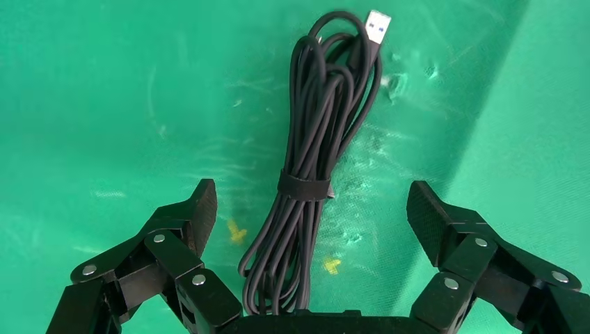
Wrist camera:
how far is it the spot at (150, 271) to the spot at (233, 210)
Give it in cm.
Straight line: 8.6 cm.
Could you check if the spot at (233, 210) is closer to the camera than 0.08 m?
No.
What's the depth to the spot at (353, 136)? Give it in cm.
I'd say 16.7 cm.
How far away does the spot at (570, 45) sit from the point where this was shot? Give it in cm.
Around 15.9 cm.
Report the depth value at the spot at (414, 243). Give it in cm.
Somewhere near 18.7 cm.
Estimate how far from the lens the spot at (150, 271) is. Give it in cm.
Close to 10.1 cm.
